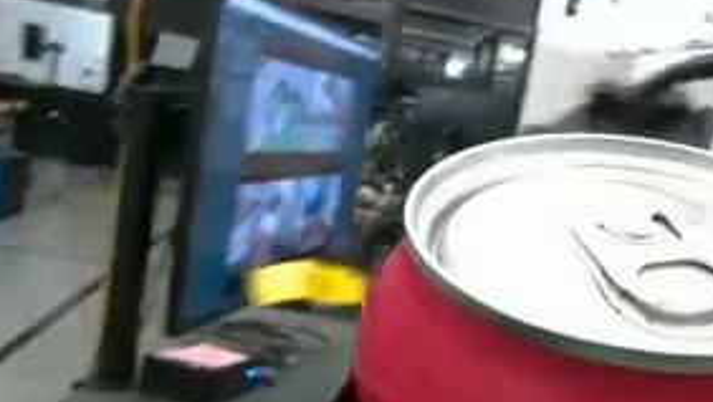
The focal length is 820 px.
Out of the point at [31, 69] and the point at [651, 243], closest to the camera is the point at [651, 243].
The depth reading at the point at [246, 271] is 118 cm.
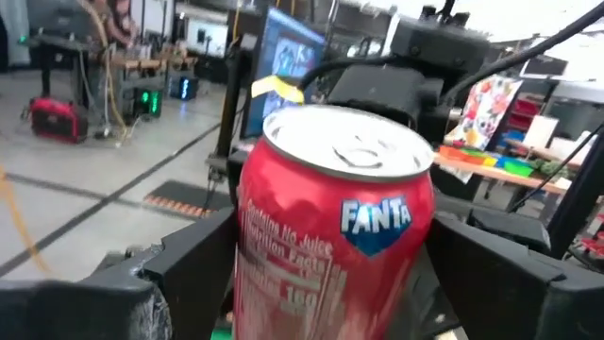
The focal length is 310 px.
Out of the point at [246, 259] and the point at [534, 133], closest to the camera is the point at [246, 259].
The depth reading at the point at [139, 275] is 6 cm.
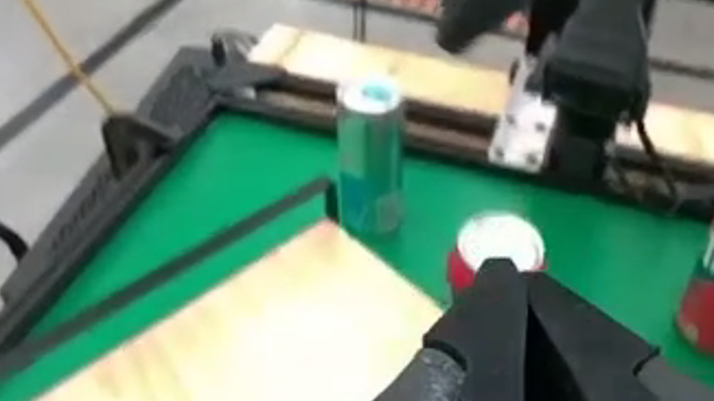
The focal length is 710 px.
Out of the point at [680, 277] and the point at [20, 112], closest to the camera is the point at [680, 277].
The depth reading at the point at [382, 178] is 57 cm.
